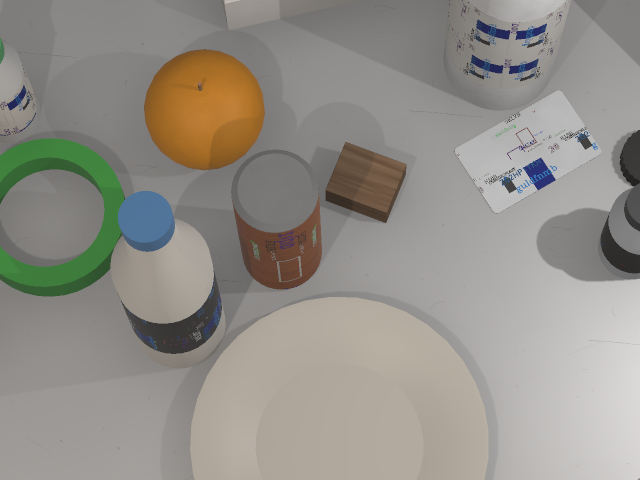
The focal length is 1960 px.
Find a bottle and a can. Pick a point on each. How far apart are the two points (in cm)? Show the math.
Bottle: pixel (166, 283), depth ~ 113.4 cm
Can: pixel (278, 218), depth ~ 117.7 cm
Difference in the image plane ~ 7.4 cm
Depth difference = 117.7 - 113.4 = 4.3 cm
Distance = sqrt(difference in the image plane**2 + depth difference**2) = sqrt(7.4**2 + 4.3**2) = 8.6 cm
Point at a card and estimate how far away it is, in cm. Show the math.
Position in the image: (527, 151)
Opposite edges: (474, 182), (580, 121)
Apparent span = sqrt((580 - 474)**2 + (182 - 121)**2) = 122 px
Real span ~ 8.5 cm
Distance from the camera = focal length * real span / apparent span = 1960 * 8.5 / 122 = 136.6 cm
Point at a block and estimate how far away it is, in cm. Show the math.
Position in the image: (365, 182)
Opposite edges: (333, 170), (397, 194)
Apparent span = sqrt((397 - 333)**2 + (194 - 170)**2) = 68 px
Real span ~ 4.6 cm
Distance from the camera = focal length * real span / apparent span = 1960 * 4.6 / 68 = 132.6 cm
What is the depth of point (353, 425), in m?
1.271
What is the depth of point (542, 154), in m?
1.328
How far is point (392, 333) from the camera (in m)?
1.279
